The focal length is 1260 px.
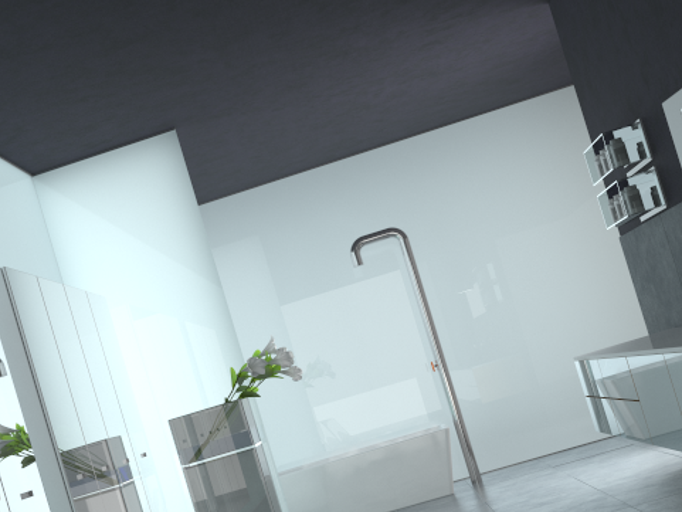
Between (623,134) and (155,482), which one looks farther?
(155,482)

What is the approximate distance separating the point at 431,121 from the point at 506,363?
9.00 ft

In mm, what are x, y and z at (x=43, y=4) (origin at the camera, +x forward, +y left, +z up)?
(6814, 1604, 1350)

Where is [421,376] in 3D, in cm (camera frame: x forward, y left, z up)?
(1397, -89, -133)

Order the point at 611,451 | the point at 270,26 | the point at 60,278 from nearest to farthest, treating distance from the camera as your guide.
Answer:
the point at 270,26 < the point at 60,278 < the point at 611,451

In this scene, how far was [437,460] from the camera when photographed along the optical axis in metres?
12.7

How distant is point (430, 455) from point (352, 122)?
11.2 feet

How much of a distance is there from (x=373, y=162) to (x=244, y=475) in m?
5.66

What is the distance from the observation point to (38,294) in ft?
25.2

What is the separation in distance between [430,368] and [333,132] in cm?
296

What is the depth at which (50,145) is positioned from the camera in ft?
31.7

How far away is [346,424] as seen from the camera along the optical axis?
1394cm

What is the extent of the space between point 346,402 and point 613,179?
17.8ft

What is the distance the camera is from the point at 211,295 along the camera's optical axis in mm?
10261

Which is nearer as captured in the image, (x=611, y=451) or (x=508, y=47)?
(x=508, y=47)

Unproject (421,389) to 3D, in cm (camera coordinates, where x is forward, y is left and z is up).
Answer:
(1396, -89, -147)

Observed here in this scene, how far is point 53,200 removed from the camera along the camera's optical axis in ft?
34.0

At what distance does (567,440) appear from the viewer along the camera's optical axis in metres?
13.9

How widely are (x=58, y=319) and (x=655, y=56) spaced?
13.1ft

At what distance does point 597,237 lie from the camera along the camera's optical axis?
1407cm

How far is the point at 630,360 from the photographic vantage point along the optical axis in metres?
7.35

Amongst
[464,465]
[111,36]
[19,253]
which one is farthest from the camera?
[464,465]

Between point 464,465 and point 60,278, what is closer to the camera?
point 60,278
